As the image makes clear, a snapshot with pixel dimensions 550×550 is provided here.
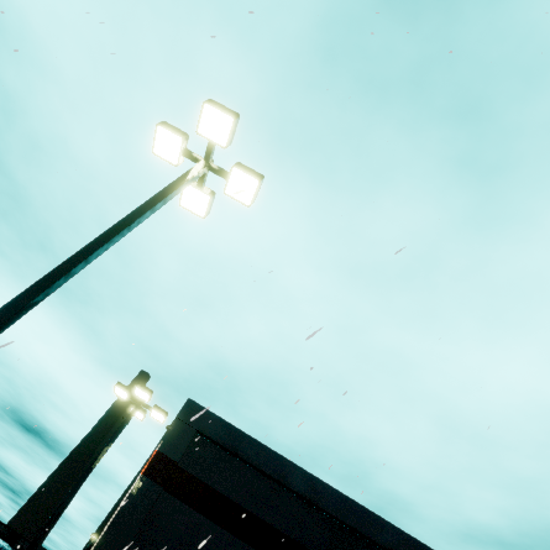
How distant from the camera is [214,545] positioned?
13.1 m

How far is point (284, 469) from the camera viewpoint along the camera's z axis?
616 inches

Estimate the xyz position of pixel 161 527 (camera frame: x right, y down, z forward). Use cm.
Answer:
(-394, 856, 1286)

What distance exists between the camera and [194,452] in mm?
14936

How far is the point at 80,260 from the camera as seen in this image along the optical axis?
524 centimetres

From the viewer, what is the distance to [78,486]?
12.7m

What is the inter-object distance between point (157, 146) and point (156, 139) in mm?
155

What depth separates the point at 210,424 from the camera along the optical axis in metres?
15.7

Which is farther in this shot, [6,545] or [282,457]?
[6,545]

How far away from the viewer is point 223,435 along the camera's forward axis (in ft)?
51.1

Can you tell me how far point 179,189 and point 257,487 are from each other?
41.1 feet

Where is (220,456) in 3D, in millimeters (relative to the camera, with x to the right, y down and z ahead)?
(-2247, 7158, 15231)

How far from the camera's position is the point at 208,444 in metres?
15.4

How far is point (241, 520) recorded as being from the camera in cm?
1398

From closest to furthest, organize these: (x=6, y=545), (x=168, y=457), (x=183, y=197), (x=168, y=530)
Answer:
1. (x=183, y=197)
2. (x=168, y=530)
3. (x=168, y=457)
4. (x=6, y=545)

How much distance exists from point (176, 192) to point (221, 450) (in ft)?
38.9

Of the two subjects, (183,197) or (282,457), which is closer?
(183,197)

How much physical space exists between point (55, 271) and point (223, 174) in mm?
4141

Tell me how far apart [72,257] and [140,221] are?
4.65 feet

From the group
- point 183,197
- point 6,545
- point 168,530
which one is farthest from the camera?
point 6,545

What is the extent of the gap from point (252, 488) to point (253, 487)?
0.22 feet

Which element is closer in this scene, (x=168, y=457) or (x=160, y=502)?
(x=160, y=502)

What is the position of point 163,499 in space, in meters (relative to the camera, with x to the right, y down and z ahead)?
(-4.02, 7.96, 13.43)
